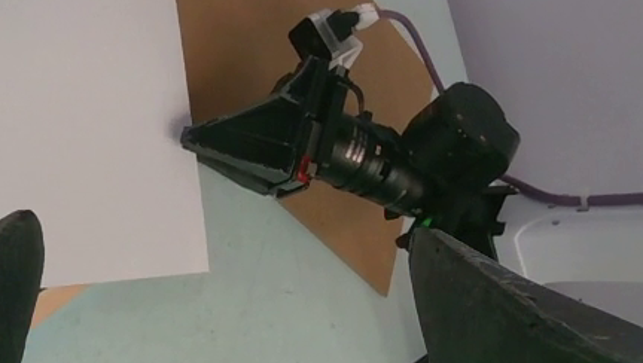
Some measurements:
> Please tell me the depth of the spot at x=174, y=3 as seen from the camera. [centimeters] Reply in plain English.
Looks like 50.2 cm.
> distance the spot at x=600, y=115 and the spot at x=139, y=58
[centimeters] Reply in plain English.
Just about 63.1 cm.
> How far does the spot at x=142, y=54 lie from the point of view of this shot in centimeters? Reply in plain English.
The spot at x=142, y=54 sits about 46.5 cm away.
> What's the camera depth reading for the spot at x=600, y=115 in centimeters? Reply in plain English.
Depth: 86.6 cm.
